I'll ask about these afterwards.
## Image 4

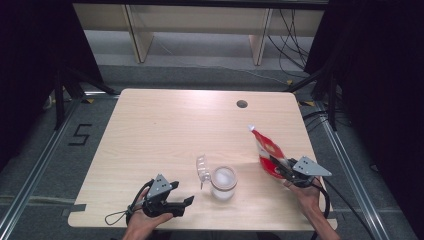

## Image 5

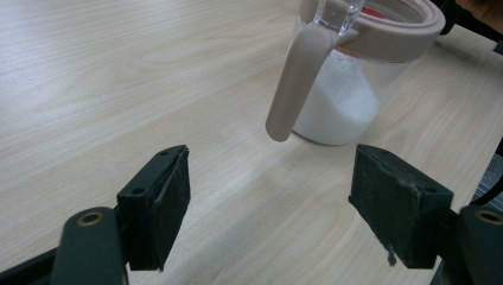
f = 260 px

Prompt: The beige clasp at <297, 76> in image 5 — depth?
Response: 5.0 inches

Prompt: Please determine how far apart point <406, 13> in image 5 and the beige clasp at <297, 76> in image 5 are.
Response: 3.9 inches

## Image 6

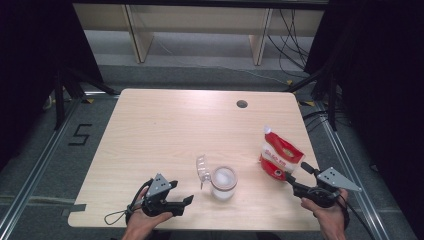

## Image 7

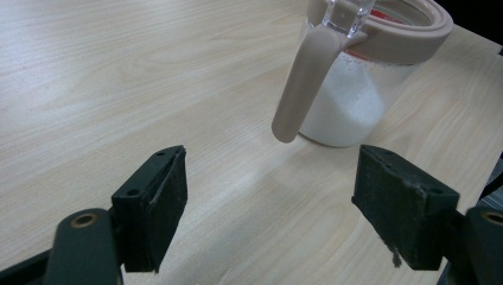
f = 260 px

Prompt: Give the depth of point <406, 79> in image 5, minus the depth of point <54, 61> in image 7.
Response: 2.6 inches

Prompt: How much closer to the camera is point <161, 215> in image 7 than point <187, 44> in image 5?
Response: 7.0 inches

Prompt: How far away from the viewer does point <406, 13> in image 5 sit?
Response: 6.4 inches

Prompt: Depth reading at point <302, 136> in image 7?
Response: 7.8 inches

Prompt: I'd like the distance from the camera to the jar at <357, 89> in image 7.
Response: 6.1 inches

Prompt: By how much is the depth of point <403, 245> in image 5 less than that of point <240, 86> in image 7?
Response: 6.0 inches

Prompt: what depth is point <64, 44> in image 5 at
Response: 8.8 inches

